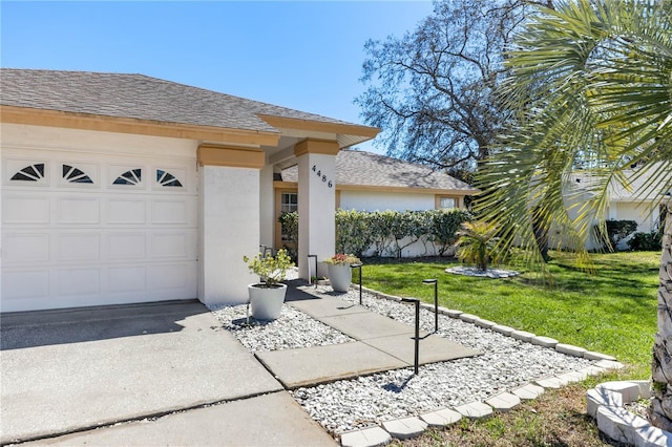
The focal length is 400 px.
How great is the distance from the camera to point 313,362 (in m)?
4.83

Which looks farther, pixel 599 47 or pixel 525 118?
pixel 525 118

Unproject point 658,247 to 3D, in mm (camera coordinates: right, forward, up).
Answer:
(18315, 22734, -1340)

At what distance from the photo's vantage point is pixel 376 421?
11.4 ft

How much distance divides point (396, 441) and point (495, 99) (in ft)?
11.7

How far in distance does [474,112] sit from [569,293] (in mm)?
16742

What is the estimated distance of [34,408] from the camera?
358cm

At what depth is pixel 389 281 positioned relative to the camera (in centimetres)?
1115

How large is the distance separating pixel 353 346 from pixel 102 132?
5901 mm

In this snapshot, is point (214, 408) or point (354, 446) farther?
point (214, 408)

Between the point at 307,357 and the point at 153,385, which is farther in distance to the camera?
the point at 307,357

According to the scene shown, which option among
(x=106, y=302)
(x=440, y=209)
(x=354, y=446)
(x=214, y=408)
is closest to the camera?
(x=354, y=446)

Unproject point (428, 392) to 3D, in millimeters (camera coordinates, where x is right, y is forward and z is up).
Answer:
(945, 4074, -1724)

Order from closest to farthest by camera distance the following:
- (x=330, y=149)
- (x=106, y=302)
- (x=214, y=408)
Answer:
1. (x=214, y=408)
2. (x=106, y=302)
3. (x=330, y=149)

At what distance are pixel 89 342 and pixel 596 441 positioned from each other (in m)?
5.85

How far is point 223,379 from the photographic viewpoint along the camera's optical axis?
14.0 feet

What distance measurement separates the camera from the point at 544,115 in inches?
142

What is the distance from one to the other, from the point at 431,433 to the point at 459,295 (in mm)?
6282

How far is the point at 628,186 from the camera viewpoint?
367 cm

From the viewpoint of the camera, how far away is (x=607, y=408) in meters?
3.39

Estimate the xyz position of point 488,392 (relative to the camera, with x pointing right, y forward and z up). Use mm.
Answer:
(1563, 4102, -1735)

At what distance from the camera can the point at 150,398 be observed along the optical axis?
3818 mm

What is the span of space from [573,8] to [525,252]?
205 cm
